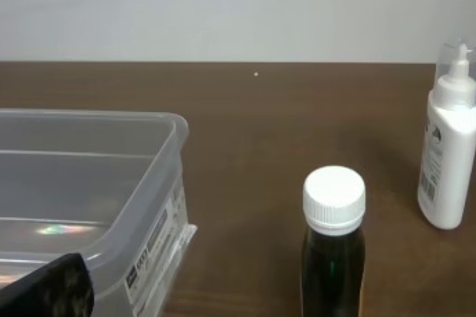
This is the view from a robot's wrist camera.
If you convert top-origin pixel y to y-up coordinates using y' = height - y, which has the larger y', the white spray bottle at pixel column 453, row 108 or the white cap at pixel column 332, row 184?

the white spray bottle

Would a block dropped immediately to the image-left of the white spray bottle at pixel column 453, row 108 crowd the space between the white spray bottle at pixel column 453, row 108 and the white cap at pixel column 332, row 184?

yes

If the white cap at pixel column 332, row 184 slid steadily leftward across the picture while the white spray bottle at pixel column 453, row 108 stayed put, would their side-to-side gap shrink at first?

no

